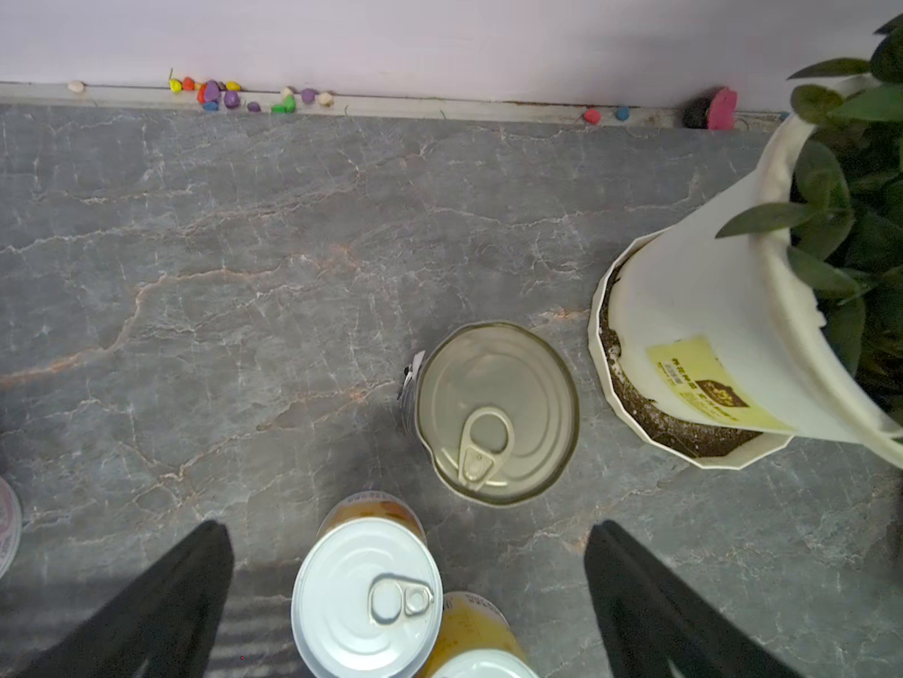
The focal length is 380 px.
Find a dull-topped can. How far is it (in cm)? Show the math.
Location: (490, 399)
Opposite edges: (430, 455), (566, 365)
Size in pixels = √((566 - 430)² + (455 - 365)²) = 163 px
Physical size ≈ 7.1 cm
Distance = focal length × physical size / size in pixels = 380 × 7.1 / 163 = 16.6 cm
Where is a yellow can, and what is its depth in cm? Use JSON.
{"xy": [365, 504], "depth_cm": 21.9}
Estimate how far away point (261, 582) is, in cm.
23.9
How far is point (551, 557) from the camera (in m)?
0.256
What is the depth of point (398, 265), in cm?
28.1
